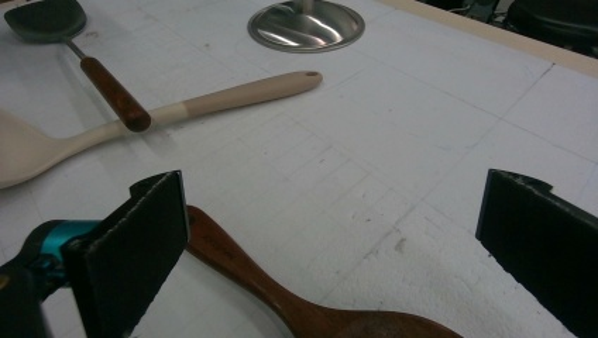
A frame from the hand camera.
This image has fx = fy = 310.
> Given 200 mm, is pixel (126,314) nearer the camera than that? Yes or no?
Yes.
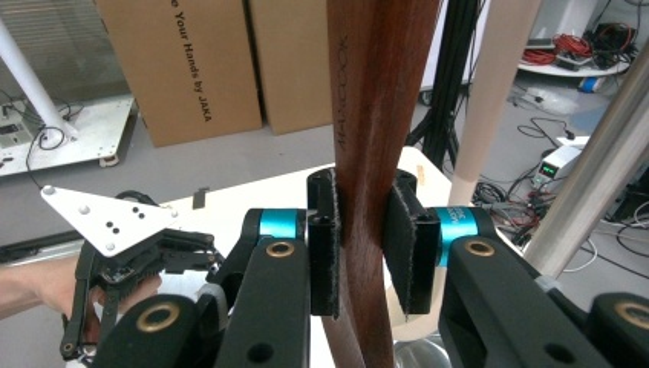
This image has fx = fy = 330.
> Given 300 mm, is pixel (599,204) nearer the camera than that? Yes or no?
Yes.
